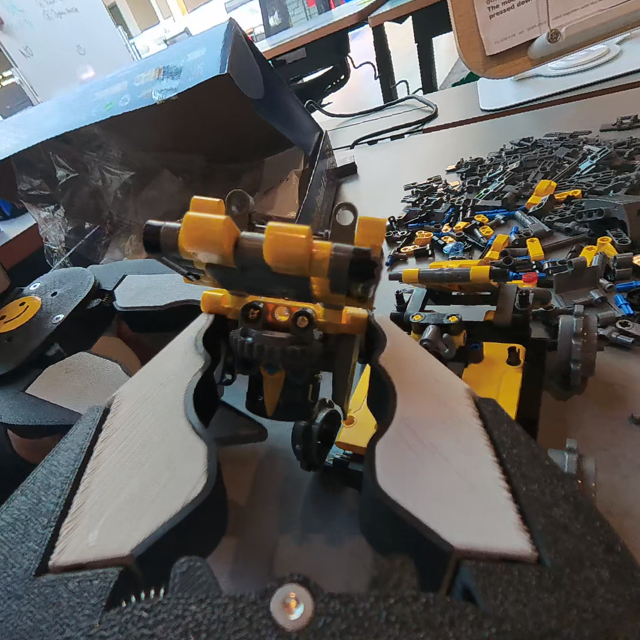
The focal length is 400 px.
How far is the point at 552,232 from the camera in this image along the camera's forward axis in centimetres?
31.1

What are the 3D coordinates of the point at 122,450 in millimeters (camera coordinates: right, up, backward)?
(-40, -27, -74)

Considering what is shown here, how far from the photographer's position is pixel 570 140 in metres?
0.399

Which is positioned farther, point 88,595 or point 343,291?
point 343,291

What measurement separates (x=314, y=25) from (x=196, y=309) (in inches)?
82.68

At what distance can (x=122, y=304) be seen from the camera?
0.182 meters

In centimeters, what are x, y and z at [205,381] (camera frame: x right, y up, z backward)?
(-3.0, -1.6, -9.8)

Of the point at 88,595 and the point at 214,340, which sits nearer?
the point at 88,595

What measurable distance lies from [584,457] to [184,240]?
0.160 m

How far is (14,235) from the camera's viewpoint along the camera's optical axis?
0.615 metres

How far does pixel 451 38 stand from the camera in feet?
9.909

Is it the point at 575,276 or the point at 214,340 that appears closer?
the point at 214,340

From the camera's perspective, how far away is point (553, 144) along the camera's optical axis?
402mm

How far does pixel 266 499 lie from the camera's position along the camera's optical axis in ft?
0.691

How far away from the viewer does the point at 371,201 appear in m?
0.456

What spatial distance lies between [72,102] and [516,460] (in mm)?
399

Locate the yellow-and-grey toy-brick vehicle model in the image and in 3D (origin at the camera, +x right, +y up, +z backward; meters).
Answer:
[283,286], at (-0.011, 0.008, -0.110)

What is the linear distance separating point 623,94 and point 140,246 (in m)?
0.521
